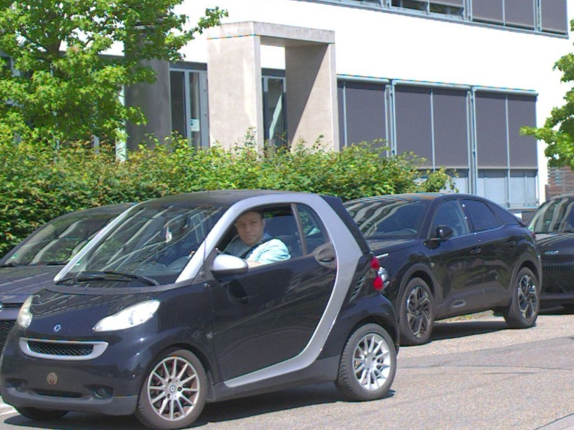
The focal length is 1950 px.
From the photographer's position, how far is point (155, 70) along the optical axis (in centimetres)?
2619

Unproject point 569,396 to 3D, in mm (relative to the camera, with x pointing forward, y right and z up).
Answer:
(13229, 1925, -1226)

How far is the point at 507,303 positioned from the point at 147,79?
5.93 meters

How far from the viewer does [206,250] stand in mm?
12986

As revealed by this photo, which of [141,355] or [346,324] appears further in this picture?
[346,324]

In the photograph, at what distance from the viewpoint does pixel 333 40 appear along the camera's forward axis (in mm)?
36791

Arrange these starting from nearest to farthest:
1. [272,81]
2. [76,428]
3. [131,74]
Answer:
[76,428]
[131,74]
[272,81]

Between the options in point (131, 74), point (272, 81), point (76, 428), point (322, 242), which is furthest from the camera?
point (272, 81)

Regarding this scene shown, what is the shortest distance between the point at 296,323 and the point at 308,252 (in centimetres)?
55

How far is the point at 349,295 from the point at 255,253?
1.13 m

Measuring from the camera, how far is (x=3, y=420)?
12734 millimetres

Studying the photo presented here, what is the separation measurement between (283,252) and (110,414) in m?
1.70

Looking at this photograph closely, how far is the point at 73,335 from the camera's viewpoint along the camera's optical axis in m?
13.1

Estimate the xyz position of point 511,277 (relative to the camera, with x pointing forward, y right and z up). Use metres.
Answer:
(20.74, 2.39, -0.66)

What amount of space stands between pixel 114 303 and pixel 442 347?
4.71 meters

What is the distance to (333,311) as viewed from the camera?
1368cm

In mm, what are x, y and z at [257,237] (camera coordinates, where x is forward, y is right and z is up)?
(13076, -198, -148)

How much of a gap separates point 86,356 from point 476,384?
9.24 feet

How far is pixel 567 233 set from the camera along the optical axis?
955 inches

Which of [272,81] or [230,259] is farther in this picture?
[272,81]

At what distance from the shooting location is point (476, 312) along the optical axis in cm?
2205

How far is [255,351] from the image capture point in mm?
13251

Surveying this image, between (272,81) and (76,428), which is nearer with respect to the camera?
(76,428)
